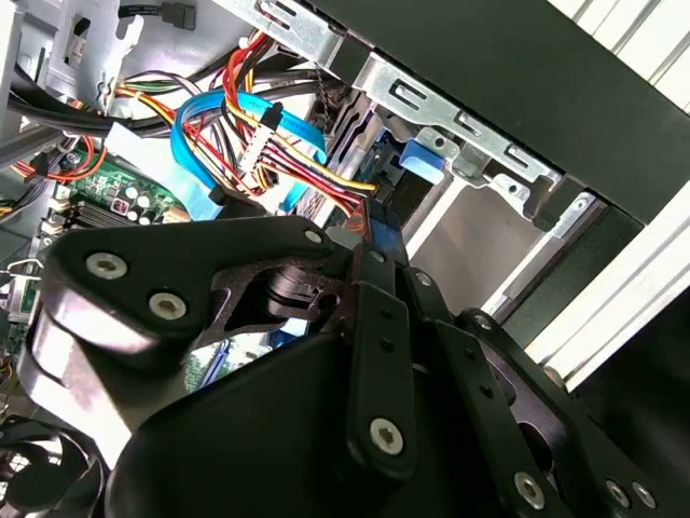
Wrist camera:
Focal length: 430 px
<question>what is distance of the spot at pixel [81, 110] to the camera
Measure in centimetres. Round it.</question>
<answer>23 centimetres</answer>
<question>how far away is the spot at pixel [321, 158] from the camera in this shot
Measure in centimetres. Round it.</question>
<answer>22 centimetres</answer>
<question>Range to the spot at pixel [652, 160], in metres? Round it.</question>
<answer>0.15 metres</answer>
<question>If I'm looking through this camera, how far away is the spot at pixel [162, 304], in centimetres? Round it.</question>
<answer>7 centimetres</answer>
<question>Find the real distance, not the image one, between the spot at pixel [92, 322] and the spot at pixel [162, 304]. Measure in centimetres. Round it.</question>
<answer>1 centimetre</answer>
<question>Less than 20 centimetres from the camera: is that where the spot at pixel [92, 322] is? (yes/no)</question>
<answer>yes</answer>
